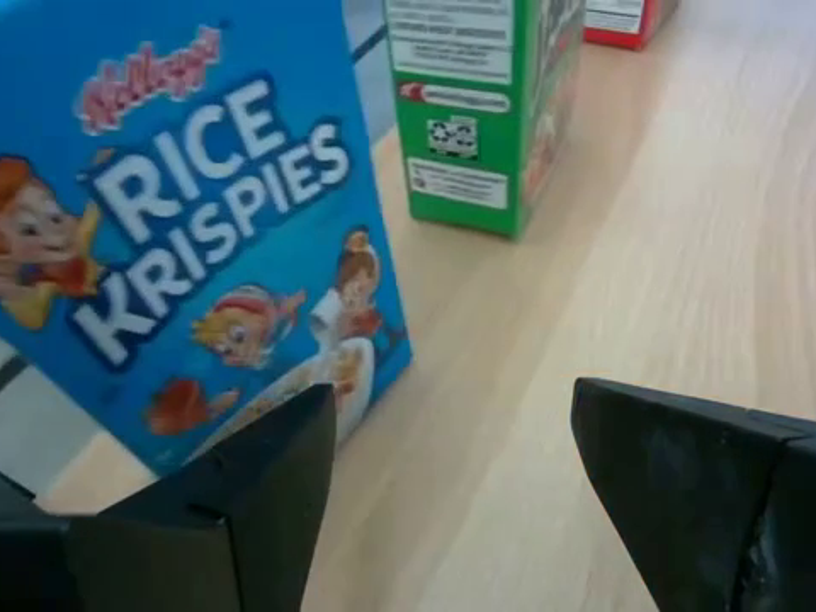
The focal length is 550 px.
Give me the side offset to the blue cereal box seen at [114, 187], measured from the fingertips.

left 5.0 centimeters

